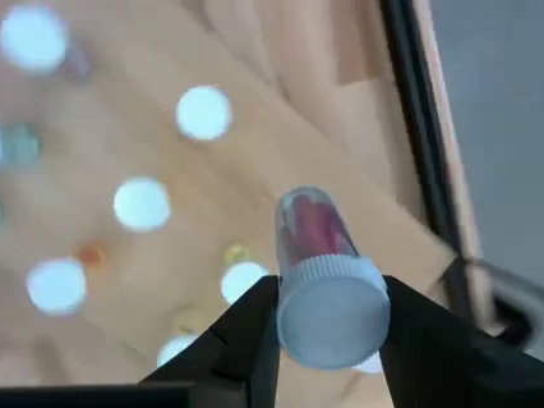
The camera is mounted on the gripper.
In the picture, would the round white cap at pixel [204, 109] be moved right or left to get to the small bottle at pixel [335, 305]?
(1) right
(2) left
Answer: 1
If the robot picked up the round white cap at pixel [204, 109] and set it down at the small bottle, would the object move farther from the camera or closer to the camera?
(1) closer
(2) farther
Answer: 1
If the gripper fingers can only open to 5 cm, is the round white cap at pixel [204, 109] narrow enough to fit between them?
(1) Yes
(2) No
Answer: 1
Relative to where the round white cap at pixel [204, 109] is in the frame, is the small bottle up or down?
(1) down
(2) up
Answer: 1
